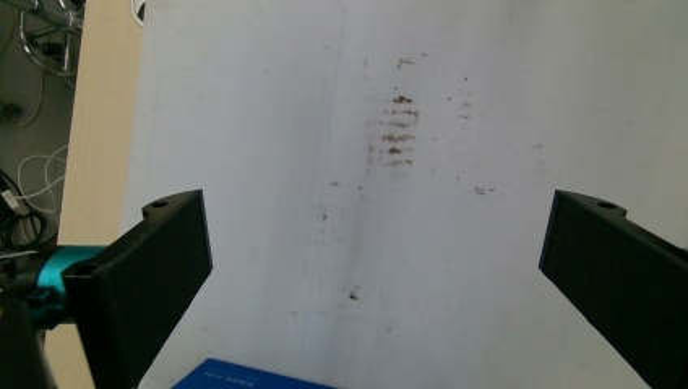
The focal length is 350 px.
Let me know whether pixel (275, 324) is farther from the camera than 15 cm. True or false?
True.
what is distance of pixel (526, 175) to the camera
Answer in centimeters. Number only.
29.5
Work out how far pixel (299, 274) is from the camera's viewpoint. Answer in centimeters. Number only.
32.6
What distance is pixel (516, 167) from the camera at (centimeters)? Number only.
29.7
